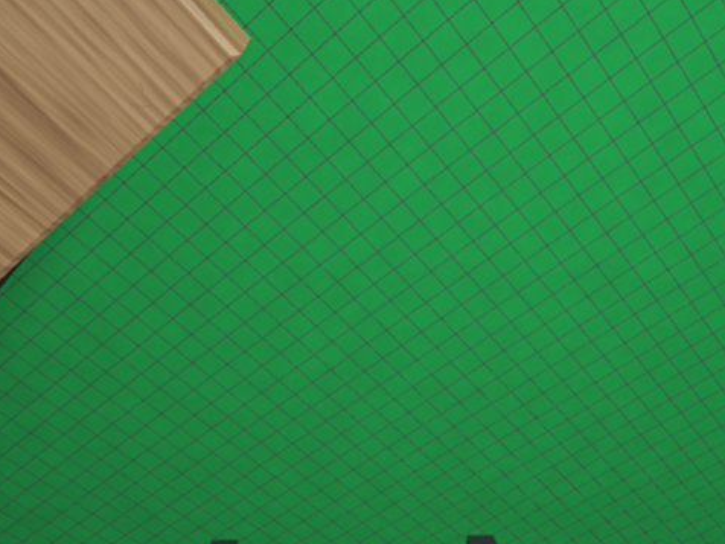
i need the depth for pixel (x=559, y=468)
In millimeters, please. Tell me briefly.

From the viewpoint of this photo, pixel (x=559, y=468) is 1480 millimeters away.

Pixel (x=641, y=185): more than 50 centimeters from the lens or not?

yes

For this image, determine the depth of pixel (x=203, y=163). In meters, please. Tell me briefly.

Measured from the camera, pixel (x=203, y=163) is 1.106 meters away.

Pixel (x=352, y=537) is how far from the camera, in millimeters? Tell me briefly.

The camera sees pixel (x=352, y=537) at a depth of 1569 millimeters.

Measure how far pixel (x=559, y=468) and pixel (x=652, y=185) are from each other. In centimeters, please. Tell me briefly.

A straight line from pixel (x=559, y=468) to pixel (x=652, y=185) would be 66.4 centimeters long.

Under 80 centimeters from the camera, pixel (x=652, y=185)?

no

